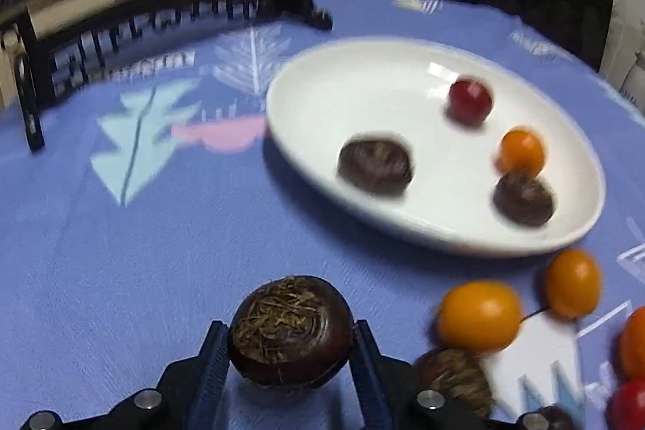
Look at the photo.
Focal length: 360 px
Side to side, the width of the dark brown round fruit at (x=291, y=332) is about 3.8 cm.
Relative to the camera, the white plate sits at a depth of 28.2 cm.
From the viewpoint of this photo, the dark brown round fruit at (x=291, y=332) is 10.5 cm away.
